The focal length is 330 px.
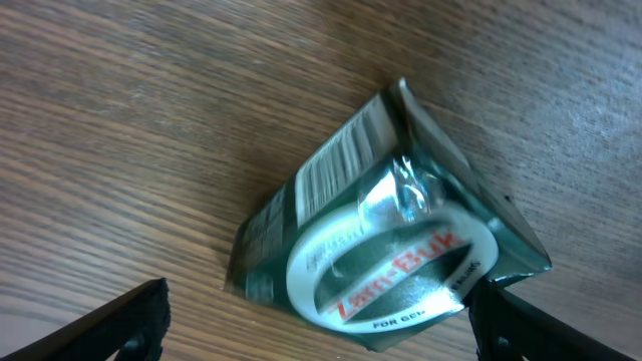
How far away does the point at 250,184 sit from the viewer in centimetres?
10.2

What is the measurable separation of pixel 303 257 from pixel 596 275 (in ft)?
0.386

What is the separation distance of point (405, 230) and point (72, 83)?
0.093 metres

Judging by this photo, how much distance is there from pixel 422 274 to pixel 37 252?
145 mm

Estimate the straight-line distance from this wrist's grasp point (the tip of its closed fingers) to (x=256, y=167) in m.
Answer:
0.042

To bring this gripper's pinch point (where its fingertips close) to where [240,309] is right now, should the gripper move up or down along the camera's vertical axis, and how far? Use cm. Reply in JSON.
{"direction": "down", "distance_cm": 2.4}

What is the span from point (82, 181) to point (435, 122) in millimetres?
110

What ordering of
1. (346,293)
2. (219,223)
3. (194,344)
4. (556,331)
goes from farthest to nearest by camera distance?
(194,344) > (219,223) > (346,293) > (556,331)

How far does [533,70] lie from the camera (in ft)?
0.257

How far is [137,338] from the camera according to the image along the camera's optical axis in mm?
81

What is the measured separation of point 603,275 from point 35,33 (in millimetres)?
194

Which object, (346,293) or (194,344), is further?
(194,344)

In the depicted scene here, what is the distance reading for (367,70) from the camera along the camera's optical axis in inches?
3.15

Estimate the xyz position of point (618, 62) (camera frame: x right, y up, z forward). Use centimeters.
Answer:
(7.0, 2.8, 7.6)

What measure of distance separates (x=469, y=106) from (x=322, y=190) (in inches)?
1.76

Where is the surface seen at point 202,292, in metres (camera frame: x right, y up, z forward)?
(-0.051, -0.048, 0.139)

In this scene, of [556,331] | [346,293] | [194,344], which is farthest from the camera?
[194,344]

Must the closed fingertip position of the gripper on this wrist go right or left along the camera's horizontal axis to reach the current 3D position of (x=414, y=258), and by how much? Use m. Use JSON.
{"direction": "right", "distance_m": 0.023}

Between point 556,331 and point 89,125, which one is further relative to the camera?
point 89,125

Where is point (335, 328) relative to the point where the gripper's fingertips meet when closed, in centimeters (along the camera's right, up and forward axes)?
(0.5, -1.0, 0.2)

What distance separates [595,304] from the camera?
0.434 feet

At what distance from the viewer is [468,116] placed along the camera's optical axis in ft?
0.283

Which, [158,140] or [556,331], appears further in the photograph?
[158,140]

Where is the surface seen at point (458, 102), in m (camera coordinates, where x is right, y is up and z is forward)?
(0.036, 0.020, 0.084)

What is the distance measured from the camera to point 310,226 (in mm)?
74

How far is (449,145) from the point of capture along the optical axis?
0.082 meters

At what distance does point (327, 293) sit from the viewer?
0.086 meters
